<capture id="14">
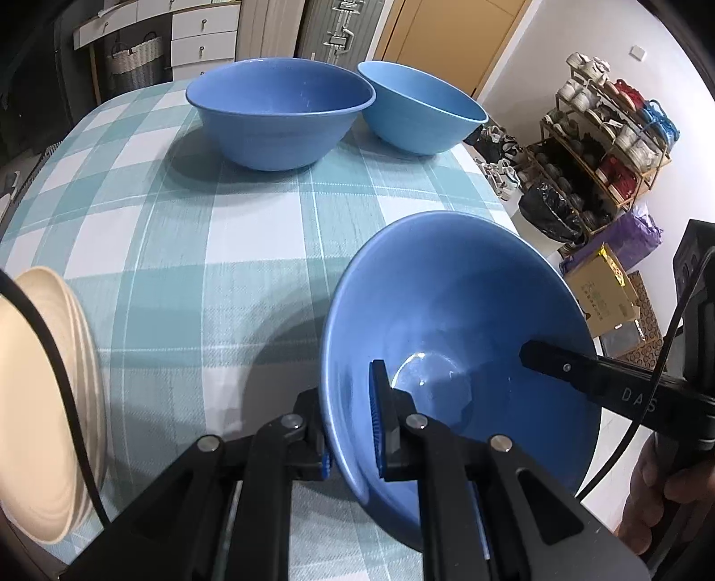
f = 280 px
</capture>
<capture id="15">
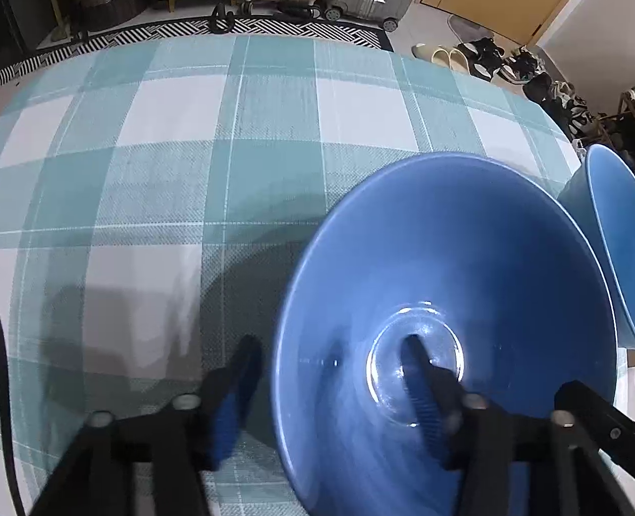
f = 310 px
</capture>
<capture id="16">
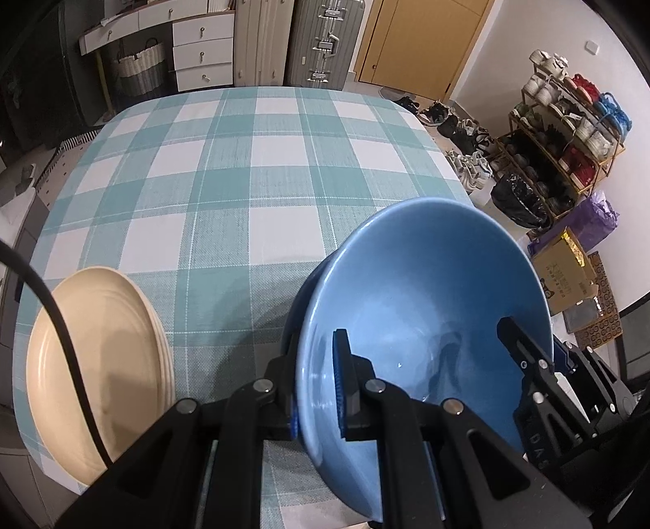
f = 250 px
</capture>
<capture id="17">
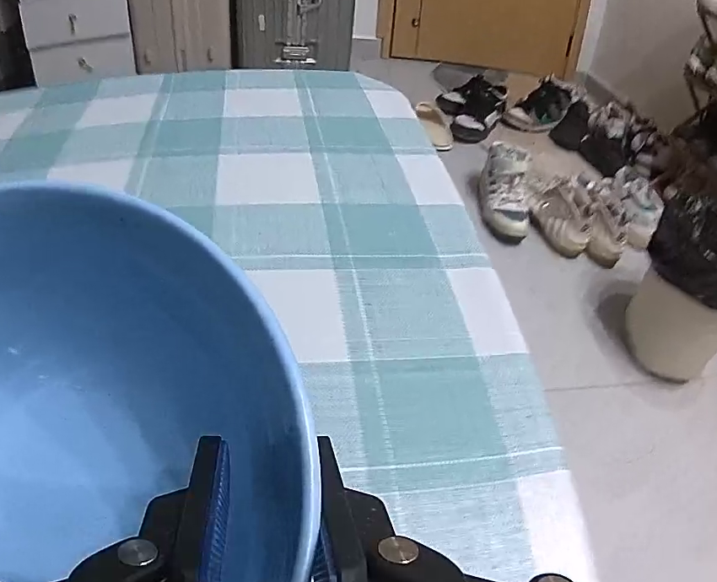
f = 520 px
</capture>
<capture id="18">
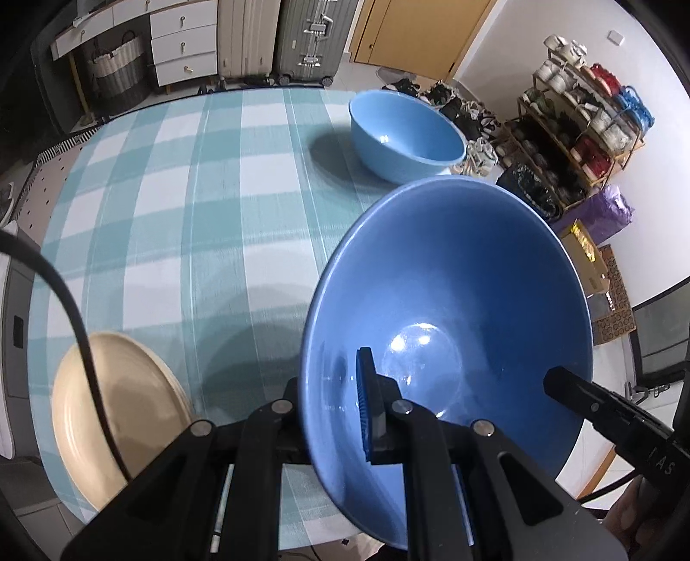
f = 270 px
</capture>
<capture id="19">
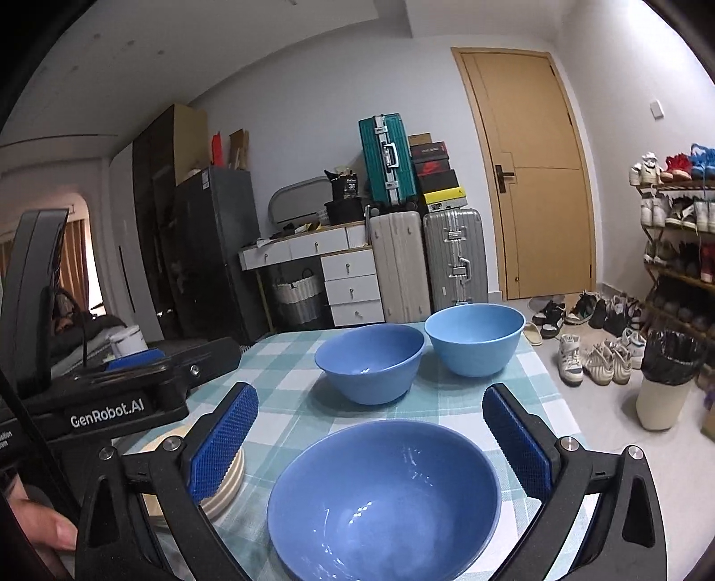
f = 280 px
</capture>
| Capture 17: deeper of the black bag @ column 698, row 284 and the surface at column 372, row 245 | the black bag @ column 698, row 284 |
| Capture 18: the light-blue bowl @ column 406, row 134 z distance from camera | 14 inches |
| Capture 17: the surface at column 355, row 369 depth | 11 inches |
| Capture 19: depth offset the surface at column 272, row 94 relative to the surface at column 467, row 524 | 66 inches |
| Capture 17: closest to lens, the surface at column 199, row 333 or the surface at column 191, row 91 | the surface at column 199, row 333 |
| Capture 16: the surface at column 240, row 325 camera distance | 8 inches |
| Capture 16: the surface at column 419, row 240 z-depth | 6 inches |
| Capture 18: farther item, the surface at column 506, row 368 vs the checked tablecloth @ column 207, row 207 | the checked tablecloth @ column 207, row 207 |
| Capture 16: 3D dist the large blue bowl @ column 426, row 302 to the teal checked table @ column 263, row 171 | 10 inches |
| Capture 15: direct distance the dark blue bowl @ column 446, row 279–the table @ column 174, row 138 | 8 inches |
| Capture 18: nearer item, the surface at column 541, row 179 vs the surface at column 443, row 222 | the surface at column 443, row 222 |
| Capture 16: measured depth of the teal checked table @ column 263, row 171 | 12 inches |
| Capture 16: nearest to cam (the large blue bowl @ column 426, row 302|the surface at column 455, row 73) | the large blue bowl @ column 426, row 302 |
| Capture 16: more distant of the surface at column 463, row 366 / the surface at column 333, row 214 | the surface at column 333, row 214 |
